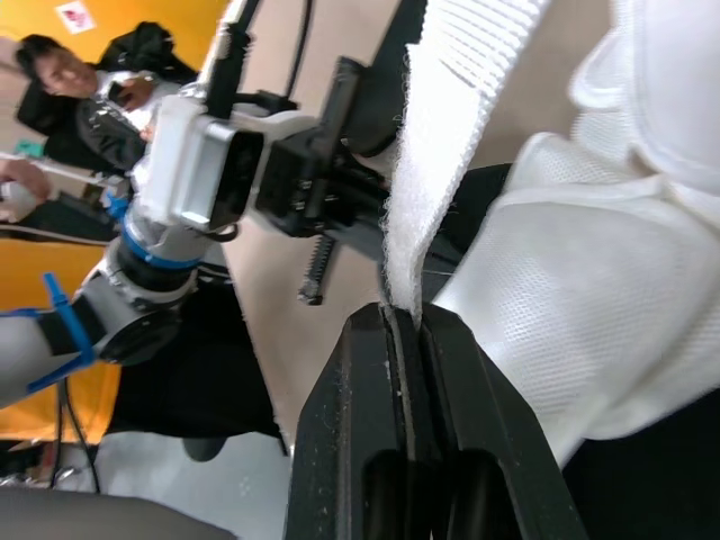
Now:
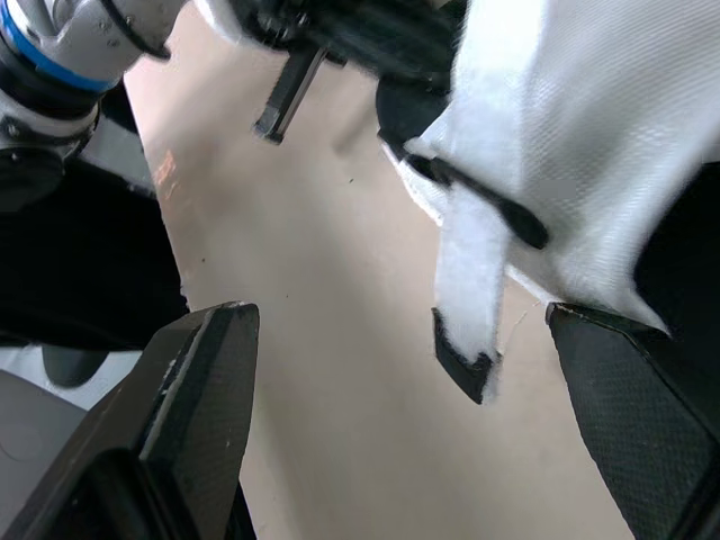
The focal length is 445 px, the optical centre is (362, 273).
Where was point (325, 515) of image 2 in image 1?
out of view
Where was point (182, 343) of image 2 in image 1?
on the gripper
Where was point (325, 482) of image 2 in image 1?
out of view
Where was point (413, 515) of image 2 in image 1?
out of view
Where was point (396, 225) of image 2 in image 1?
hidden
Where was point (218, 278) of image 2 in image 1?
[300, 410]
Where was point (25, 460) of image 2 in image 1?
out of view
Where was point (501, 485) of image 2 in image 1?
out of view
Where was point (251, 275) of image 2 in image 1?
hidden
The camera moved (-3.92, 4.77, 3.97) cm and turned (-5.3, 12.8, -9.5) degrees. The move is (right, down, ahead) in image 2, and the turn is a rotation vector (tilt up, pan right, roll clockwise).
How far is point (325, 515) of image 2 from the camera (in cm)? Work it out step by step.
Same point in image 1: out of view, so can't triangulate
Estimated depth ~ 16.3 cm
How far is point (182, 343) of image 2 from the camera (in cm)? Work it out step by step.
Same point in image 1: it moves with the camera, so can't triangulate
Estimated depth ~ 7.2 cm
